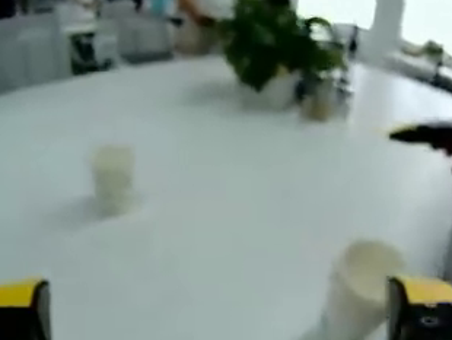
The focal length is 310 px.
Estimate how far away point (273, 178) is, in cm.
53.9
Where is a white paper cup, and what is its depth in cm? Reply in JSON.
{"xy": [113, 162], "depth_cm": 40.1}
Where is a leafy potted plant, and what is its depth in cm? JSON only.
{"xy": [271, 50], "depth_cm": 74.1}
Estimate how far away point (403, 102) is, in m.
1.111
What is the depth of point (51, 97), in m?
0.866
